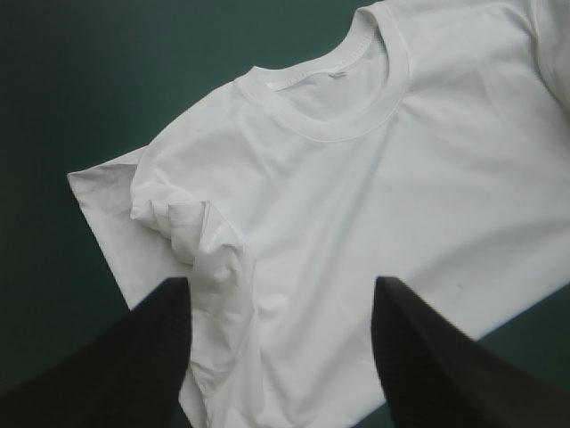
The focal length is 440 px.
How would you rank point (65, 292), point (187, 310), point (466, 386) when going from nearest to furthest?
1. point (466, 386)
2. point (187, 310)
3. point (65, 292)

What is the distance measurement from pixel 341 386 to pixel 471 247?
6.74 inches

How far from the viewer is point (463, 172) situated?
42.9cm

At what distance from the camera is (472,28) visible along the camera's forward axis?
1.561 ft

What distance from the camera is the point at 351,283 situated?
1.277ft

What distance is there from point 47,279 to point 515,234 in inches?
16.38

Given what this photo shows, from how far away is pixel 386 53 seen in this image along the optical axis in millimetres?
463

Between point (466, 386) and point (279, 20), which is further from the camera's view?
point (279, 20)

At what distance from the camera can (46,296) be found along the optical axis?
36.9cm

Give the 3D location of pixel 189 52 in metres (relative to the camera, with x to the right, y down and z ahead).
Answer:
(-0.093, -0.141, 0.446)

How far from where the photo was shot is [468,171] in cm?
43.0

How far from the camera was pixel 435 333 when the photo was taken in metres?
0.087

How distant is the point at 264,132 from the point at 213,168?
0.061 meters

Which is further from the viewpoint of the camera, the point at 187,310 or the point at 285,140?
the point at 285,140

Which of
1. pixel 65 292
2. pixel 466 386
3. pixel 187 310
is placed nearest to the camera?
pixel 466 386

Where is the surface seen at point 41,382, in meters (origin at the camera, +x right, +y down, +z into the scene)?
(-0.038, 0.030, 0.070)

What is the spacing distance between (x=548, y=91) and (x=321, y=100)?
23.8cm

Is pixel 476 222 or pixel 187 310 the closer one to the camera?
pixel 187 310

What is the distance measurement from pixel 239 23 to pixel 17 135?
9.41 inches

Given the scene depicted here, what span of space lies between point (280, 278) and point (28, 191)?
0.771ft

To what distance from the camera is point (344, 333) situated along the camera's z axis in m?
0.375

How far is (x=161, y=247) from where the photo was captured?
38.6 centimetres

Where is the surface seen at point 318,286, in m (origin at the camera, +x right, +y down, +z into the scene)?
(0.032, 0.083, 0.385)
